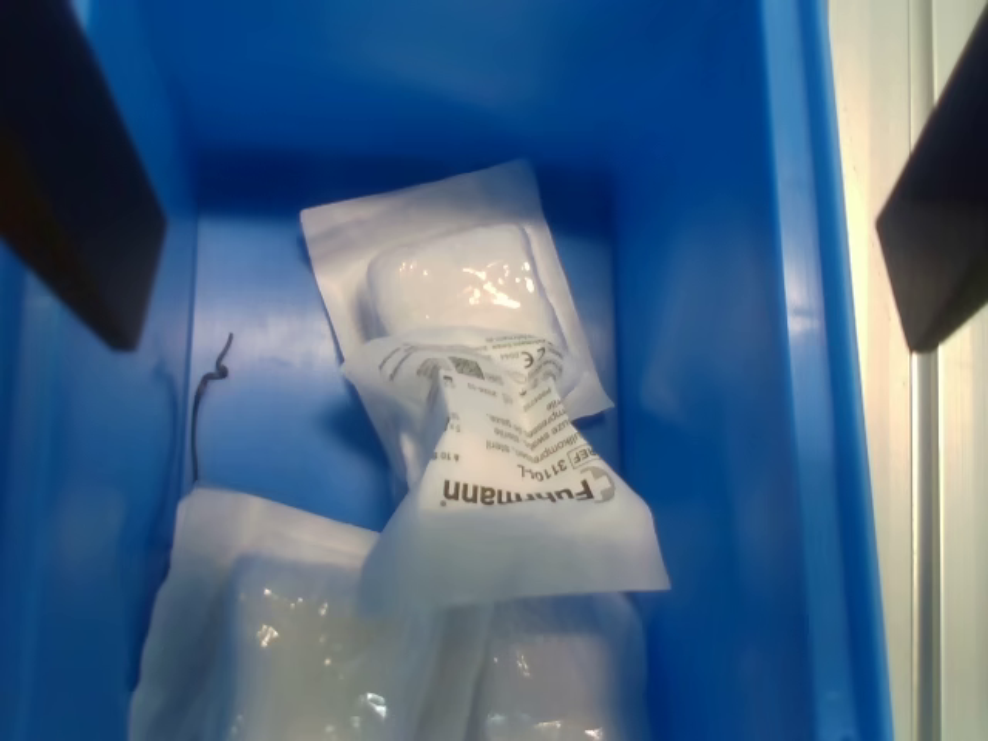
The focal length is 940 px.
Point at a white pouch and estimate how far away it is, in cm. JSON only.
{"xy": [263, 652], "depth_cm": 20.5}
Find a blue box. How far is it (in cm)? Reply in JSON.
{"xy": [673, 124], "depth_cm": 24.4}
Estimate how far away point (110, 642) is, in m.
0.194
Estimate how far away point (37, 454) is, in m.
0.155
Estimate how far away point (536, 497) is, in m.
0.210
